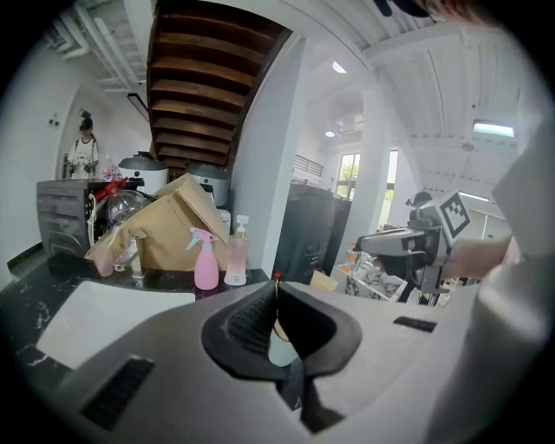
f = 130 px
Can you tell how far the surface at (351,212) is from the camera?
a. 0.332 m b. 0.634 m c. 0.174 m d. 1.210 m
d
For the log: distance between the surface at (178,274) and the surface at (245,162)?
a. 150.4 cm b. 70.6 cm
a
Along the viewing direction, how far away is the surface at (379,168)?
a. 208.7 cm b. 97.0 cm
b
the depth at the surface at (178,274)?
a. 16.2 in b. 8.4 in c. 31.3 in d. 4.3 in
a
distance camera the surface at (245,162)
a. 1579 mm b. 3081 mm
a
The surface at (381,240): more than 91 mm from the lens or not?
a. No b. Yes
b
